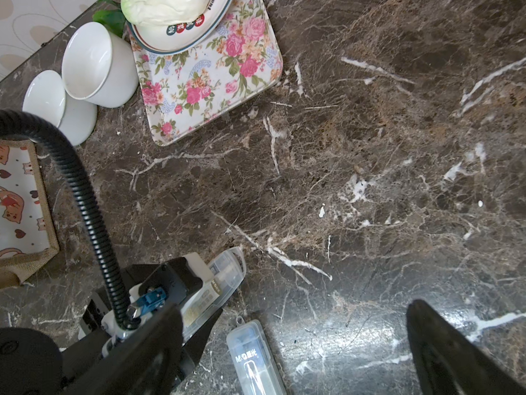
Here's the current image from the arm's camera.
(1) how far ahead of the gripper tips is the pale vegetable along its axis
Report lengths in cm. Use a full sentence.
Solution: Counting only the direction the gripper points, the pale vegetable is ahead of the jaw tips by 30.6 centimeters.
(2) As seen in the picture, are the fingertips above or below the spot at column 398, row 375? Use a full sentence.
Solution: In the picture, the fingertips are above the spot at column 398, row 375.
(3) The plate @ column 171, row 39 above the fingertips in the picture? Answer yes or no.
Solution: Yes.
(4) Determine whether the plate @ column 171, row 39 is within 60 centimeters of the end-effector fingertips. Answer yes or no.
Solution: yes
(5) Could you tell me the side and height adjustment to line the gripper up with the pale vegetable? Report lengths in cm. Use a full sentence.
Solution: Aligning the claw with the pale vegetable in the gripper's own frame takes 16.2 centimeters to the left and 13.7 centimeters up.
